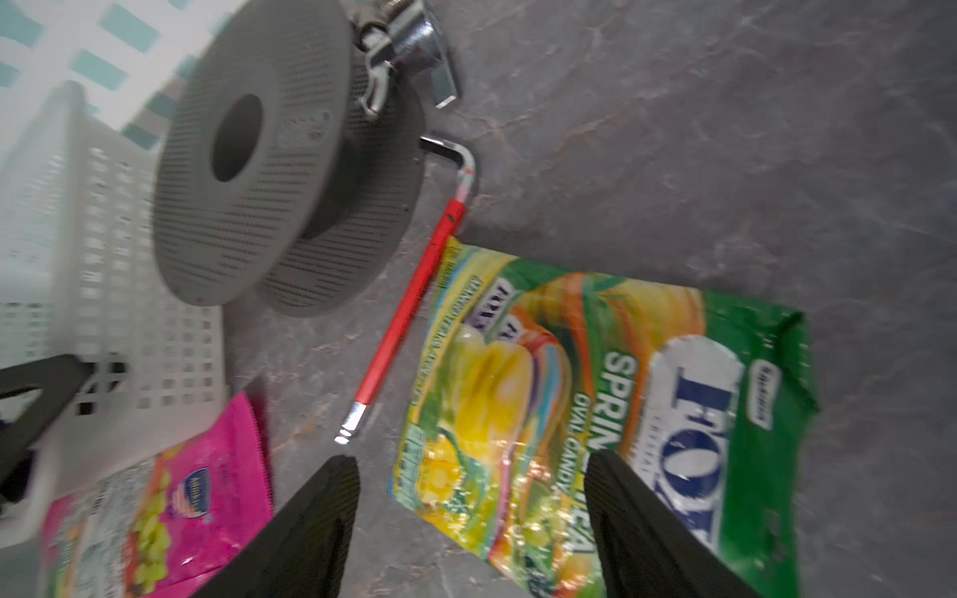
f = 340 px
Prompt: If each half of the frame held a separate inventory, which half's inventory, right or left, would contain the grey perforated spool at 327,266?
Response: Left

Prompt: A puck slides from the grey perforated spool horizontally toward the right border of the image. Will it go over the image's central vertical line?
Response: Yes

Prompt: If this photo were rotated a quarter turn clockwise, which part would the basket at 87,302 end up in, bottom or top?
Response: Top

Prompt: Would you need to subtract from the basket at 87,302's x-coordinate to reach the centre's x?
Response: No

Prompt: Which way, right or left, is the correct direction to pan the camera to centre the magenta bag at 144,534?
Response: Left

